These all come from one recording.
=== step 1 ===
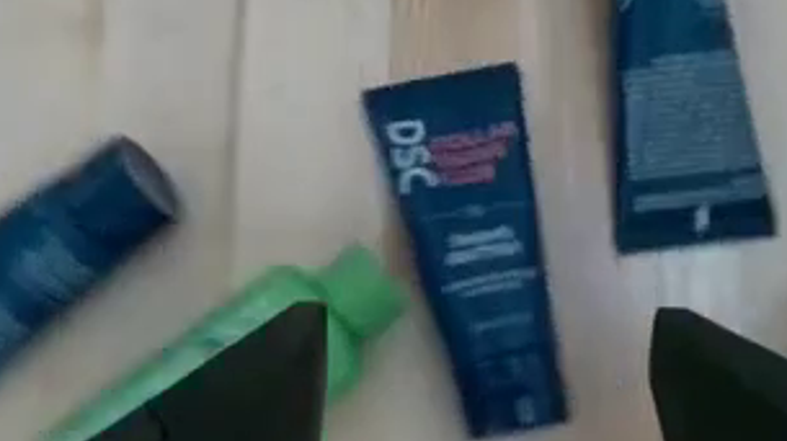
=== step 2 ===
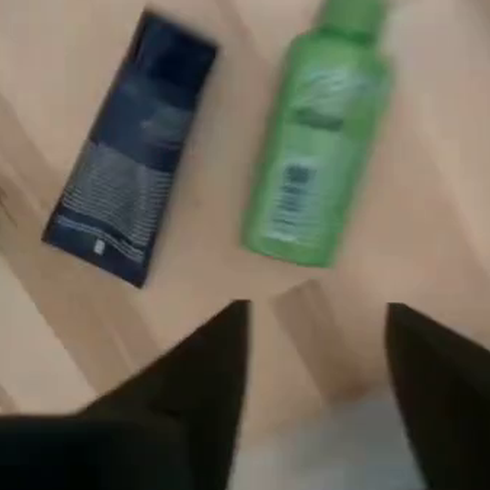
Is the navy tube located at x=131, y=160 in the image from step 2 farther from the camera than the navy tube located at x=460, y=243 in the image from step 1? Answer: no
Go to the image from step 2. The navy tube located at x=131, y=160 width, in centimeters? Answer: 3.2 cm
